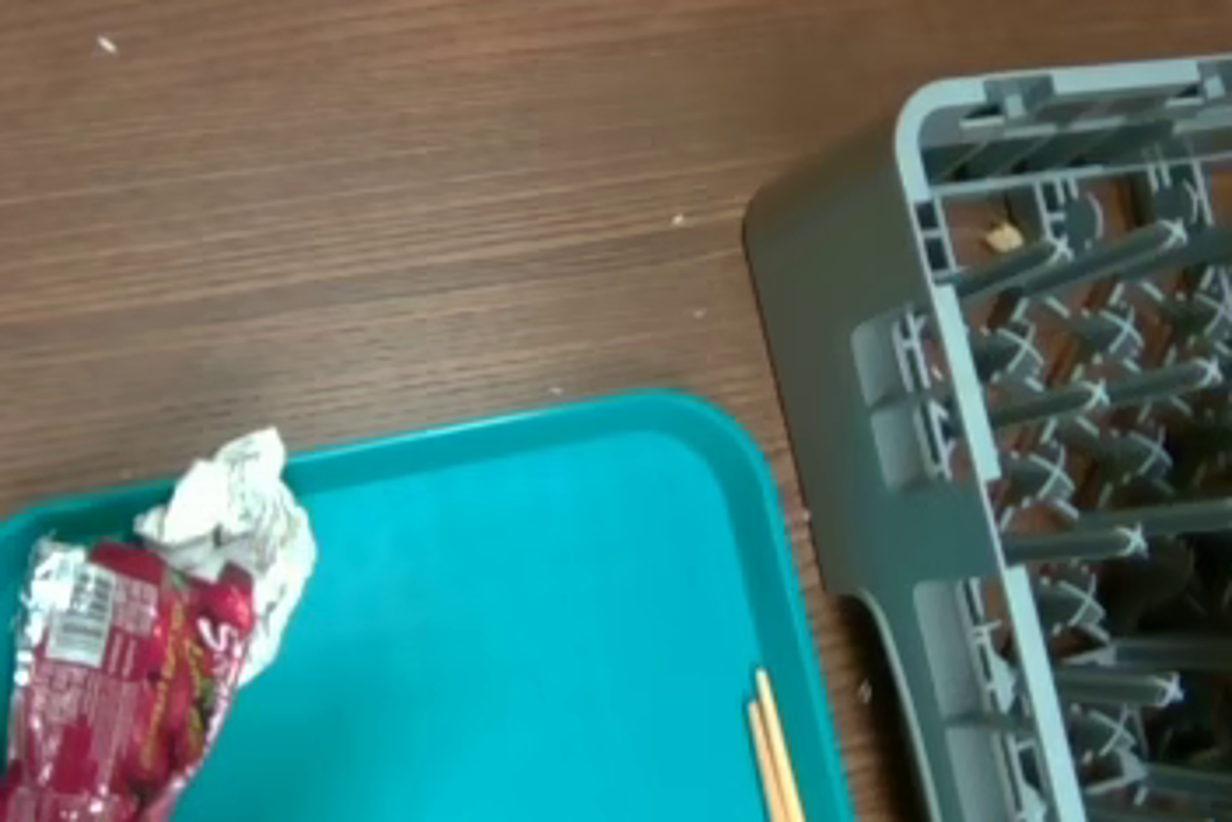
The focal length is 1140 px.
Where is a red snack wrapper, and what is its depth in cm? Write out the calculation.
Location: (138, 634)
Endpoints: (10, 739), (189, 773)
Size in the image = sqrt((189 - 10)^2 + (773 - 739)^2) = 182 px
True size ≈ 5.7 cm
Depth = focal length * true size / size in the image = 1140 * 5.7 / 182 = 35.7 cm
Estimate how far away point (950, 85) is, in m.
0.392
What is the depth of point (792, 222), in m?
0.446
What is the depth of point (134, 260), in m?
0.409
